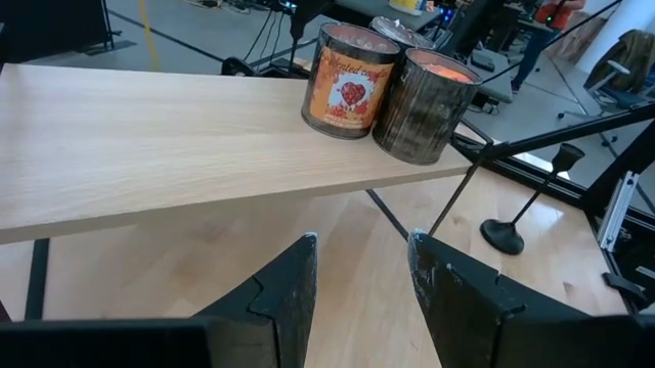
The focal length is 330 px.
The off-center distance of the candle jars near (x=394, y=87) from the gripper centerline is 49 millimetres right.
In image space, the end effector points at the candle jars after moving up.
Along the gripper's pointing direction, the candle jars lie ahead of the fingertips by 224 millimetres.
